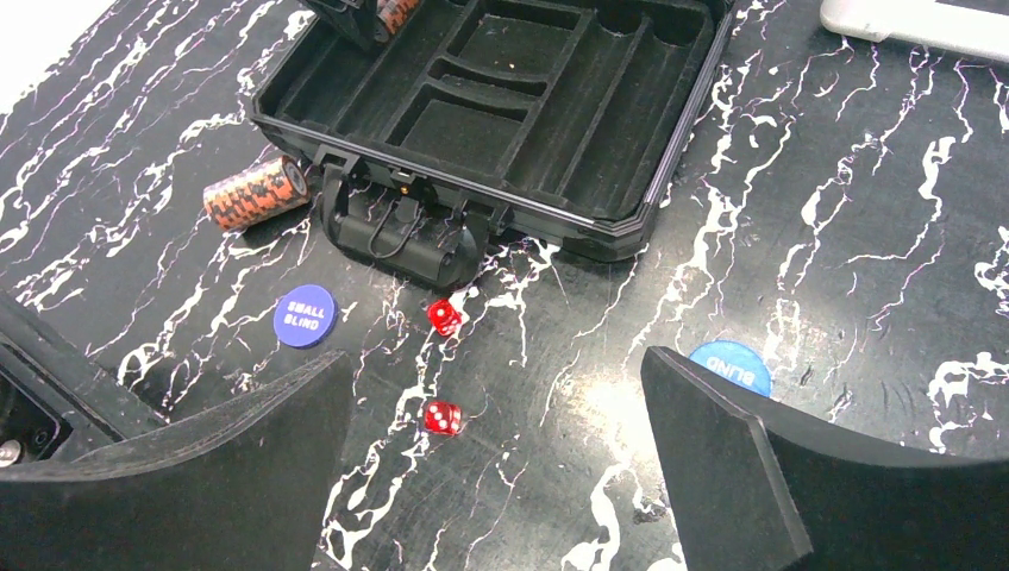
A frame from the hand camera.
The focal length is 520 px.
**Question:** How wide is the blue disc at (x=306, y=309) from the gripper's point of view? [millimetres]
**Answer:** approximately 47 mm

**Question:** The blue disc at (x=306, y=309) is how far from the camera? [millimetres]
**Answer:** approximately 374 mm

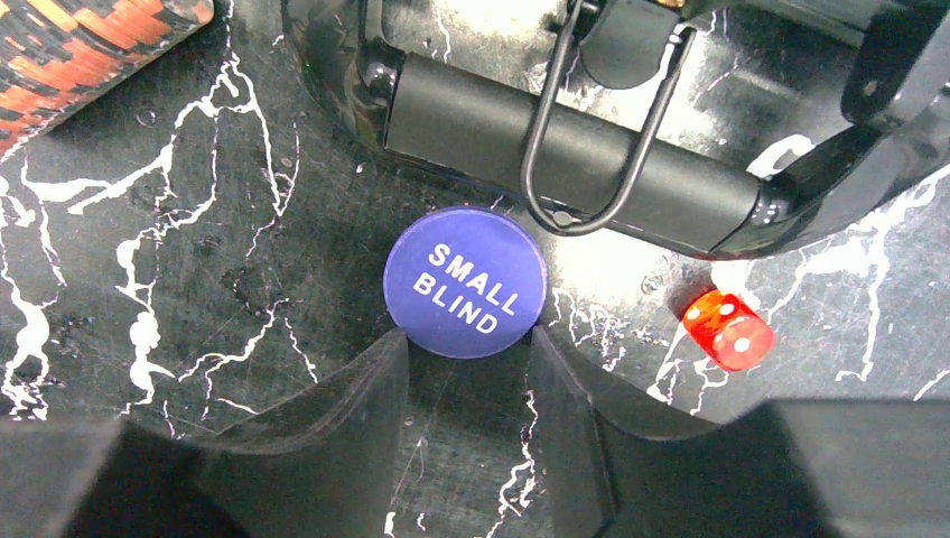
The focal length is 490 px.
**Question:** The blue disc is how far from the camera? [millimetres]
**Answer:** approximately 128 mm

